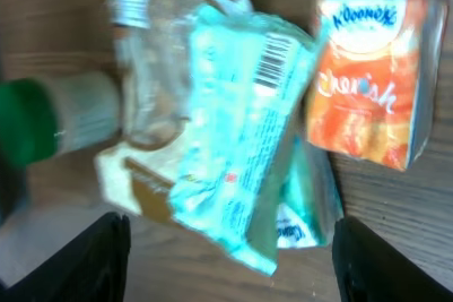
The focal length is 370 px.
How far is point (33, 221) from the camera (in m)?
0.517
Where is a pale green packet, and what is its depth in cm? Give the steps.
Pixel: (254, 54)
Edge pixels: (214, 240), (263, 14)
Size in the image = √((263 - 214)² + (240 - 14)²) = 231 px
Real size ≈ 12.2 cm
Depth = focal length × real size / size in the image = 370 × 12.2 / 231 = 19.5 cm
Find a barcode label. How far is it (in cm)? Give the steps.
Pixel: (271, 72)
Edge pixels: (266, 87), (281, 36)
Size in the image = √((281 - 266)² + (87 - 36)²) = 53 px
Real size ≈ 2.5 cm
Depth = focal length × real size / size in the image = 370 × 2.5 / 53 = 17.5 cm
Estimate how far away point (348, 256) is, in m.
0.086
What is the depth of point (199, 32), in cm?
20.5
